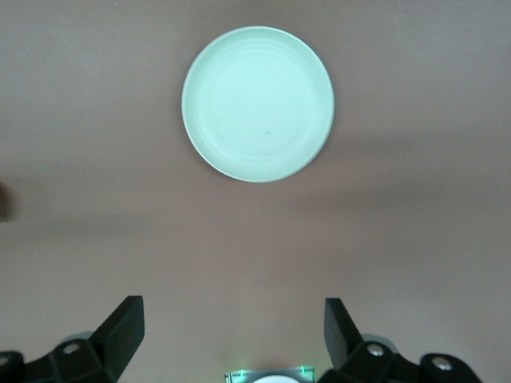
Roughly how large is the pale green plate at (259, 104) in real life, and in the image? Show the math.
Actual span ~ 22.8 cm
Edge pixels: (257, 26), (257, 182)
Span in pixels = 182 - 26 = 156 px
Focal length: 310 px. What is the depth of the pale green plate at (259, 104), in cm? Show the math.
Distance from the camera = focal length * actual span / span in pixels = 310 * 22.8 / 156 = 45.3 cm
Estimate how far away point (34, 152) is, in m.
0.497
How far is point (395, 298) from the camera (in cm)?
61.0
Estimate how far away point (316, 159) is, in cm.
51.3
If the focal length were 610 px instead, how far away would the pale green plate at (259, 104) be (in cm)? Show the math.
Distance from the camera = focal length * actual span / span in pixels = 610 * 22.8 / 156 = 89.2 cm
